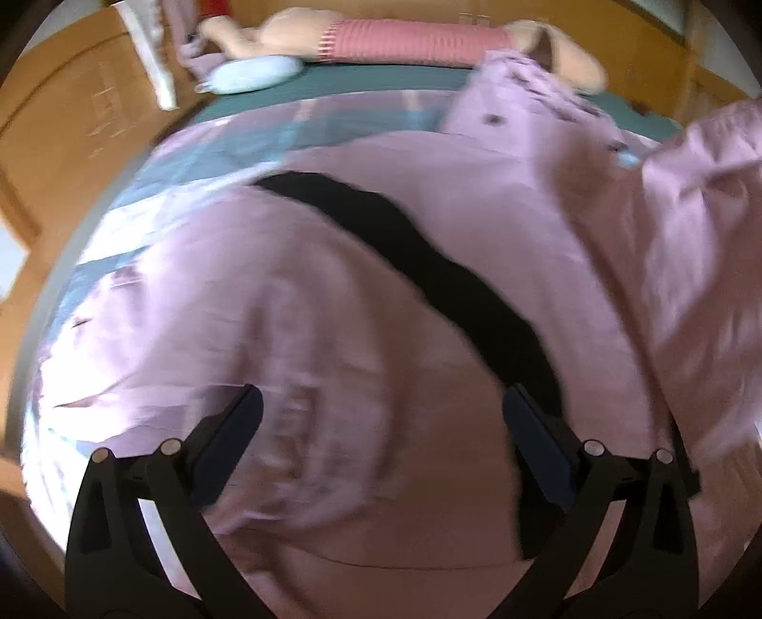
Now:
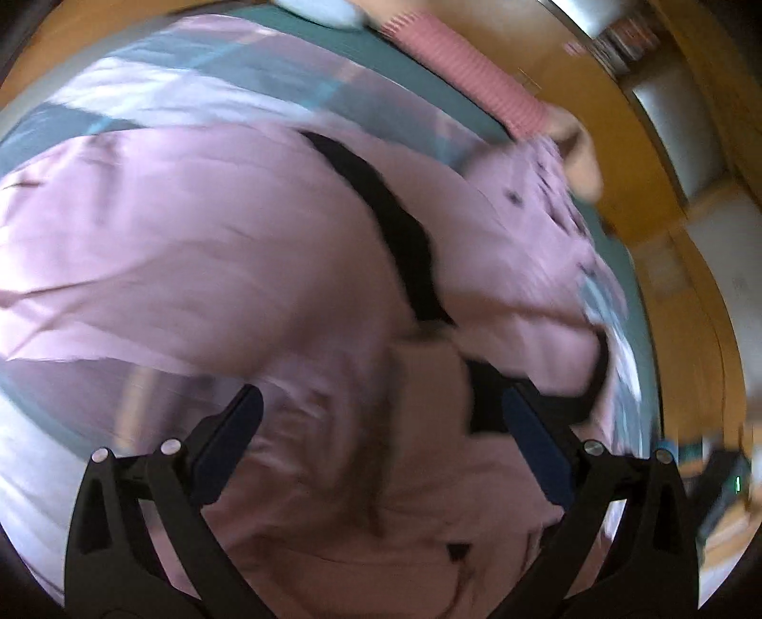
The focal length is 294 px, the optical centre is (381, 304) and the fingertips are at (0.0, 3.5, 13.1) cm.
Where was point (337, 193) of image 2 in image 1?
[283, 212]
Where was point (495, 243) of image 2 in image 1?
[493, 171]
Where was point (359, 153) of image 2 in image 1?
[308, 168]
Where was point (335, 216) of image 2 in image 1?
[280, 230]
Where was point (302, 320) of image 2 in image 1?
[263, 325]
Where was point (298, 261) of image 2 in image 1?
[249, 280]
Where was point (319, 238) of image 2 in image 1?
[268, 254]
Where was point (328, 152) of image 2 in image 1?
[274, 185]
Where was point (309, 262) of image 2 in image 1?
[258, 276]
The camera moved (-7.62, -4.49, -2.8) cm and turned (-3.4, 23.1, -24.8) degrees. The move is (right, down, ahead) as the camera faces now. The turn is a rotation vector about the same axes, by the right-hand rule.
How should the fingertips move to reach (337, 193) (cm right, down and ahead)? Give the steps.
Same point in image 1: (283, 212)
Lens distortion: small
Without the rotation = (283, 212) rotated by (3.4, -23.1, 24.8) degrees = (192, 99)
Parallax in x = 192 - 337 = -145 px
Pixels from centre = 192 - 381 = -189 px
Depth = (focal length · move right - pixels from centre · move ahead) / parallax = (294 · (-7.62) - (-189) · (-2.8)) / (-145) = (-2240.28 - 529.2) / (-145) = -2769.48 / (-145) = 19.1 cm
Right of the camera ≈ -3.0 cm
Down from the camera ≈ -7.6 cm
From the fingertips = (right, down, depth) - fingertips = (-3.0, -7.6, 19.1) - (0.0, 3.5, 13.1) = (-3.0, -11.1, 6.0) cm
Between the fingers? no
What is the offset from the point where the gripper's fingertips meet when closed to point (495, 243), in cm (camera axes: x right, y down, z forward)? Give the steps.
Same point in image 1: (493, 171)
Lens distortion: too large to triangulate
Depth by eye ≈ 31.2 cm
Right of the camera ≈ 12.9 cm
Down from the camera ≈ -6.9 cm
From the fingertips = (right, down, depth) - fingertips = (12.9, -6.9, 31.2) - (0.0, 3.5, 13.1) = (12.9, -10.4, 18.1) cm
Between the fingers? no
